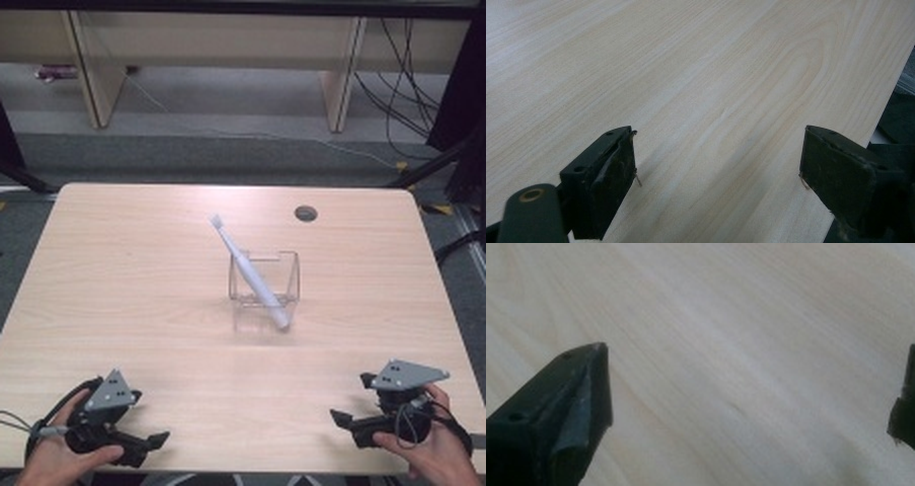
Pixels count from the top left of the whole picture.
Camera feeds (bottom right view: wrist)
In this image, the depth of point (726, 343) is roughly 15.1 centimetres.
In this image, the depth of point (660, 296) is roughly 16.3 centimetres.
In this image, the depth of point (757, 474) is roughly 12.8 centimetres.
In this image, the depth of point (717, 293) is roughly 16.1 centimetres.
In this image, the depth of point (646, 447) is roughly 13.6 centimetres.
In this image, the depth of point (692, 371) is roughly 14.7 centimetres.
